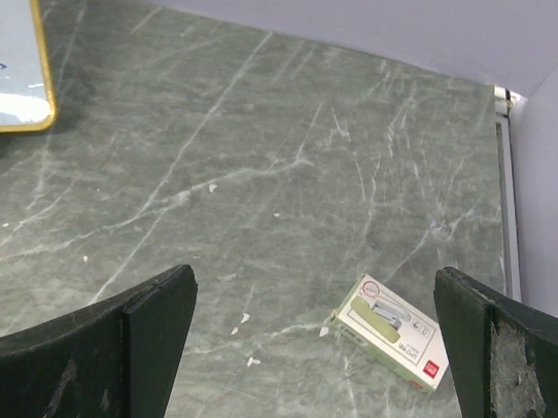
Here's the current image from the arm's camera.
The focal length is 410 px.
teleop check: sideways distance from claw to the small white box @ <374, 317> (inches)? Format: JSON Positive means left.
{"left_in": -1.7}
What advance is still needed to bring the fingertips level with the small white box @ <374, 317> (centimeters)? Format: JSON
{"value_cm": 8.9}
